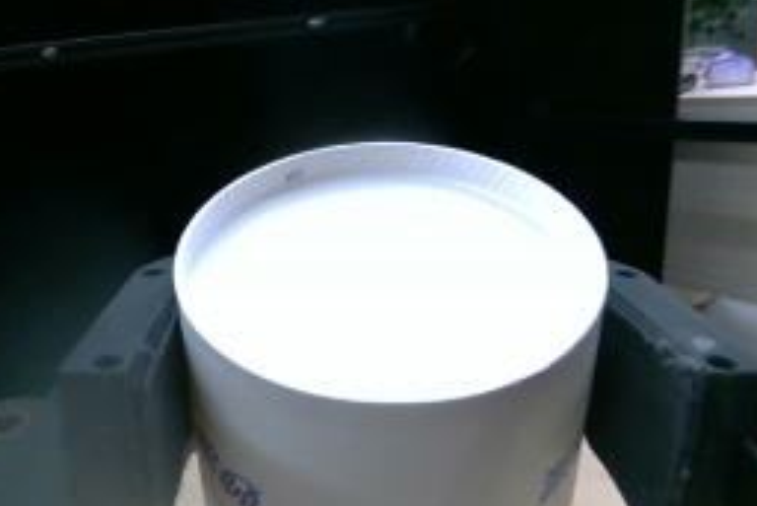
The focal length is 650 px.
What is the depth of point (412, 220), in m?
0.093
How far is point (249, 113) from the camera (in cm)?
125.5
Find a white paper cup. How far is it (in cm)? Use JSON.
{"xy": [391, 267], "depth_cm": 8.5}
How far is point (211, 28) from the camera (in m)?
1.200
